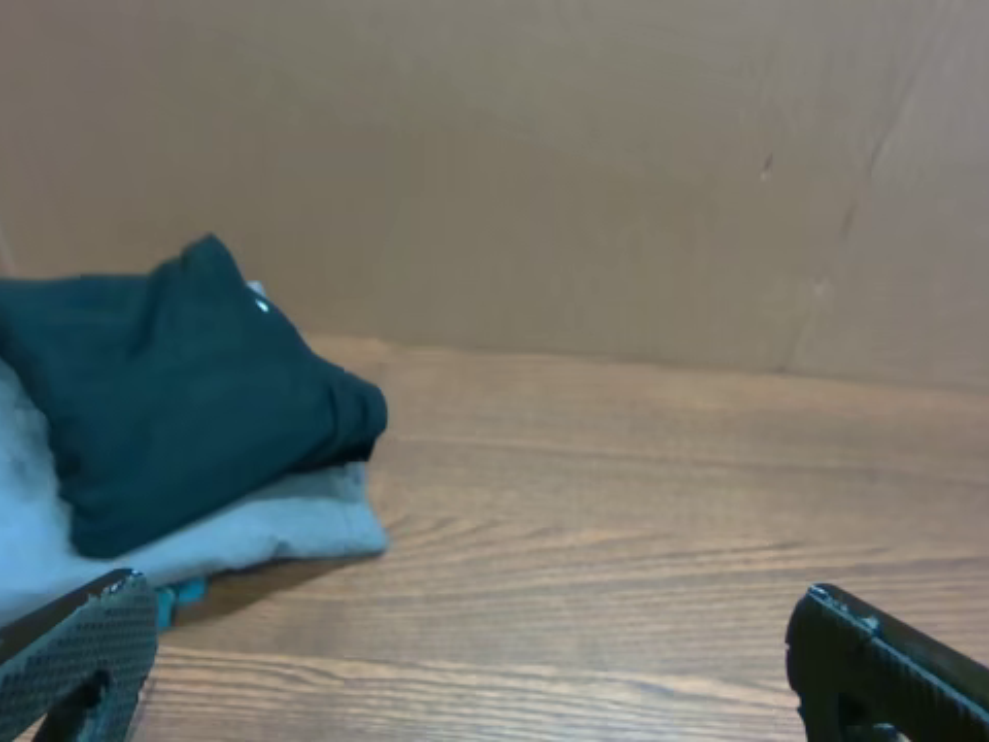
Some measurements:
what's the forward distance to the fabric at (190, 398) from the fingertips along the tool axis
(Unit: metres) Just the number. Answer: 0.273
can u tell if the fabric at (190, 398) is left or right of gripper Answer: left
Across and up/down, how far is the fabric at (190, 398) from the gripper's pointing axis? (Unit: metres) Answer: left: 0.169 / down: 0.114
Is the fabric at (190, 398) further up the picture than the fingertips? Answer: yes
